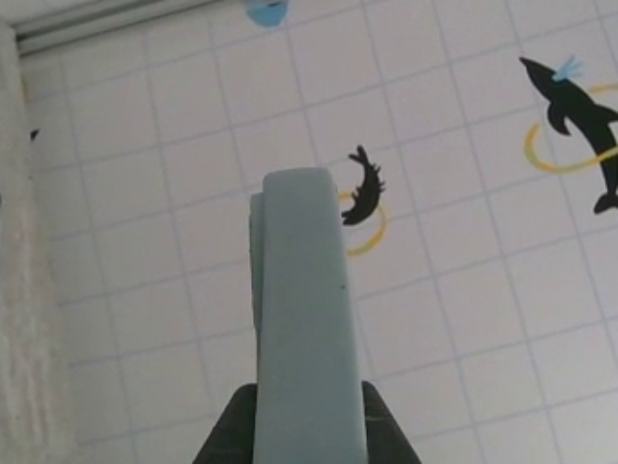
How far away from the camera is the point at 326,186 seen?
4.16 inches

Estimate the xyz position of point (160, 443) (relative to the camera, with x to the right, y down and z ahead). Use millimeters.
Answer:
(-152, 215, 734)

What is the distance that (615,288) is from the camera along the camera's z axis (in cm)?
71.4

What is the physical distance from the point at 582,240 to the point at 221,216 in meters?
0.373

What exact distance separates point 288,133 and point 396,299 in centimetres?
20.8

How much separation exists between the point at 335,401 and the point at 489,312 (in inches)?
26.36

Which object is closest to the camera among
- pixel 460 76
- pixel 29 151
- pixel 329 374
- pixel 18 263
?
pixel 329 374

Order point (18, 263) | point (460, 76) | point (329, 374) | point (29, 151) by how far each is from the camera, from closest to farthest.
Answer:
point (329, 374) → point (18, 263) → point (29, 151) → point (460, 76)

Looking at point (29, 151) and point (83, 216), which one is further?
point (83, 216)

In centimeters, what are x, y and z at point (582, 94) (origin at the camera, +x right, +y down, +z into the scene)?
(28.7, -14.4, 73.3)

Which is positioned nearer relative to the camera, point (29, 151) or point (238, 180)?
point (29, 151)

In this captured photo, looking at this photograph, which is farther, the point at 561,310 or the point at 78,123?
the point at 78,123

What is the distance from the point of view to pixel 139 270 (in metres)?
0.755

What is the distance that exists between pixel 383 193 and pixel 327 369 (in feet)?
2.184

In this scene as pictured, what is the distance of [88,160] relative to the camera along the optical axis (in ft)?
2.533

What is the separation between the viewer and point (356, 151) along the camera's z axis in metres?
0.749

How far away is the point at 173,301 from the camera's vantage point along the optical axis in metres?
0.749

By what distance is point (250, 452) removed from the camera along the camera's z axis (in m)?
0.075

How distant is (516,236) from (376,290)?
15.3 centimetres

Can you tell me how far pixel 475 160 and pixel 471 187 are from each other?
29mm

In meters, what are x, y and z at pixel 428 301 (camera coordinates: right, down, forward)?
(0.121, 0.069, 0.728)

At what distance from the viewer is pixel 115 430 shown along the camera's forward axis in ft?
2.423

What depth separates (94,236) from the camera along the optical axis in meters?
0.763
